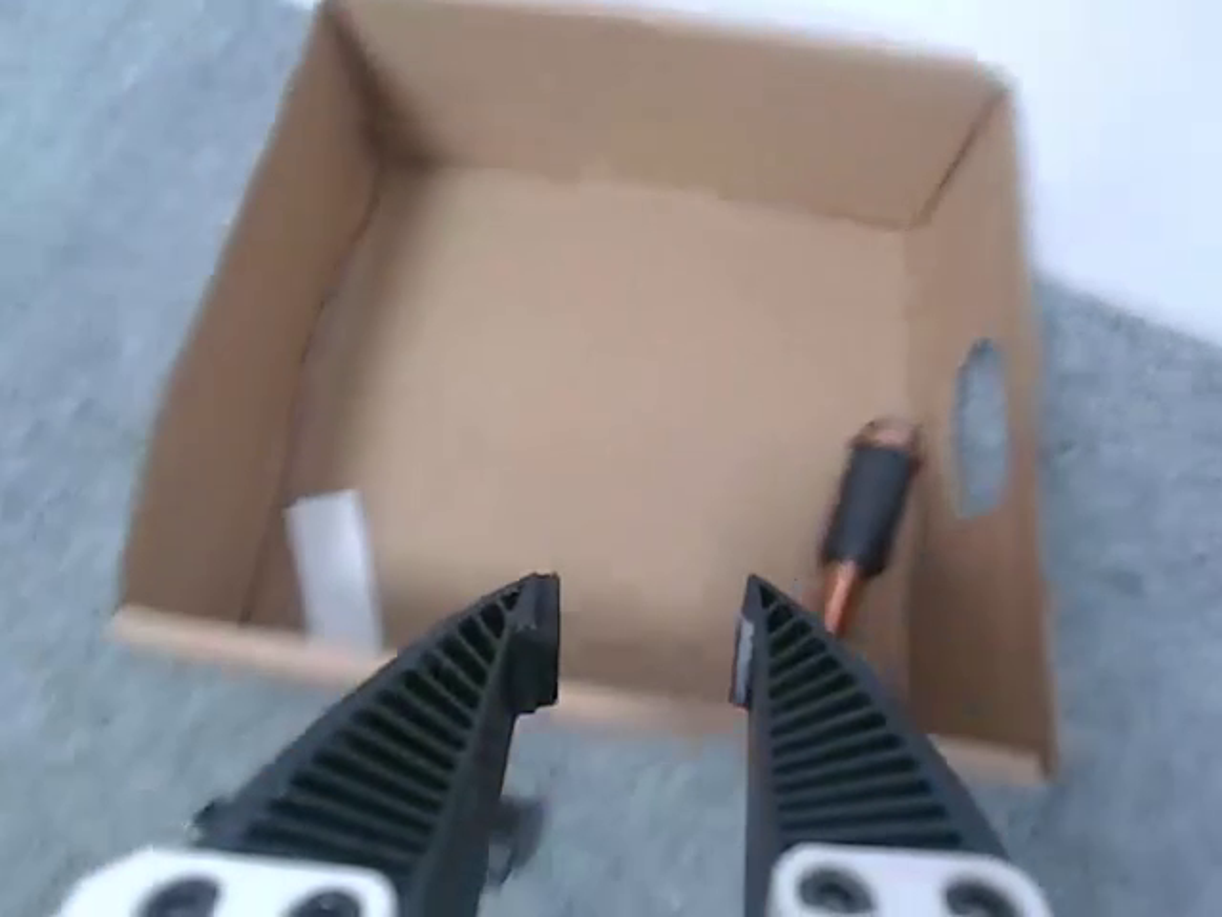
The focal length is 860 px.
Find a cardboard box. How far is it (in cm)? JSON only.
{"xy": [575, 285], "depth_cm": 27.4}
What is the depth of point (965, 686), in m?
0.212
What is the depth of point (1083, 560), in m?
0.255
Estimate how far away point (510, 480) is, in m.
0.250
